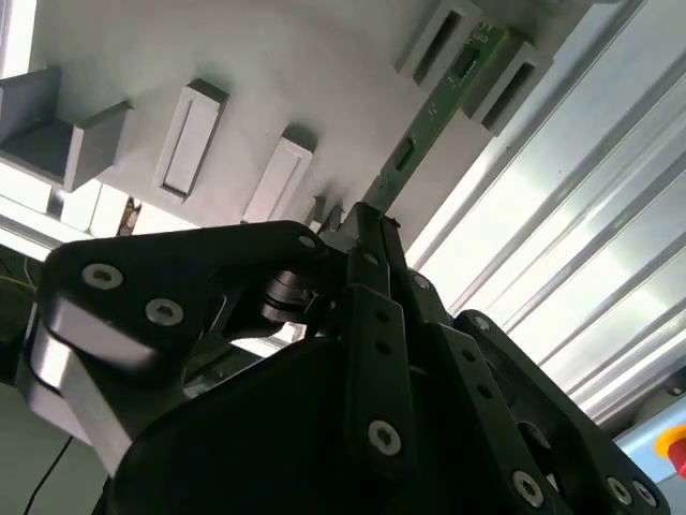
**Question:** What's the depth of pixel 102,184 in this frame, in mm? A rough figure will do. Use a full sentence.
**Answer:** Looking through the camera, pixel 102,184 is about 236 millimetres away.

**Question:** Measure the straight-line distance from pixel 308,48 to pixel 470,75. [mm] A rough figure will do. Use a full sentence.
**Answer:** The distance from pixel 308,48 to pixel 470,75 is 74 millimetres.

**Question:** which of pixel 470,75 and pixel 308,48 does the camera see from farther away
Use a full sentence.
**Answer:** Of pixel 470,75 and pixel 308,48, the one with the larger depth is pixel 308,48.

**Question:** Of the two, pixel 585,79 and pixel 147,362, which is closest to the camera? Use a full sentence.
**Answer:** Between pixel 147,362 and pixel 585,79, the nearer to the camera turns out to be pixel 147,362.

**Question:** Checking: how far is pixel 252,197 from my camera right now, in mm? A rough figure will do. Use a full sentence.
**Answer:** As far as I can tell, pixel 252,197 is 218 millimetres from the camera.

**Question:** I want to know how far pixel 658,120 is from the camera. [mm] A rough figure will do. Use a full sentence.
**Answer:** Seen from the camera, pixel 658,120 lies at a depth of 206 millimetres.

